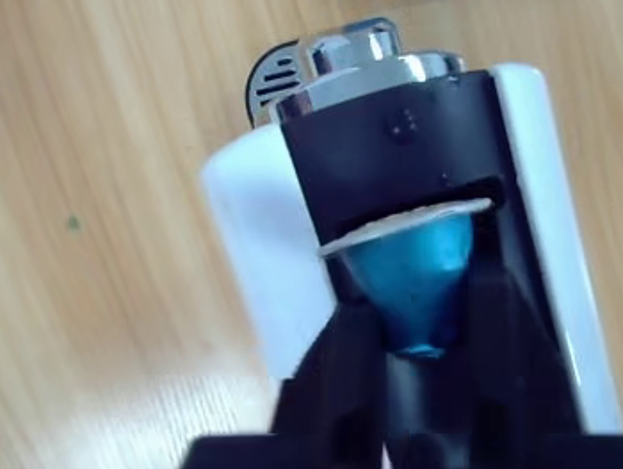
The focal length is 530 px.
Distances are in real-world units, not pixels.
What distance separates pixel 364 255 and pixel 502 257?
0.04 m

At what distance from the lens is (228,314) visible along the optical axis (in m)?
0.34

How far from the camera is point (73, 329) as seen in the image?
34.0 cm

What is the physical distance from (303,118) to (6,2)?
285mm

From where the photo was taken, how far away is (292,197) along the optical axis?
0.12 m

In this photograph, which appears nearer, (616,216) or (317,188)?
(317,188)

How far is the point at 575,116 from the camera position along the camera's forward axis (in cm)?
33.0

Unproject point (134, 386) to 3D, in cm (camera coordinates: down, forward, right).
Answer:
(9.3, 34.0, -10.7)

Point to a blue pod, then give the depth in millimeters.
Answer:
[412, 282], 98 millimeters

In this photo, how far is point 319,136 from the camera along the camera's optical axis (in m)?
0.12

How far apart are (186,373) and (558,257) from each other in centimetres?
26.8

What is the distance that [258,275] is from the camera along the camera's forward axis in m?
0.13

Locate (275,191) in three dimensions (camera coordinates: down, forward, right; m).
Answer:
(-0.009, 0.125, -0.008)

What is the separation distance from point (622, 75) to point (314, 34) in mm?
196

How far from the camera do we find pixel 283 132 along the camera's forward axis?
0.404 feet

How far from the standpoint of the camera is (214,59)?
336 millimetres

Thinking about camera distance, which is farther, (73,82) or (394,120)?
(73,82)
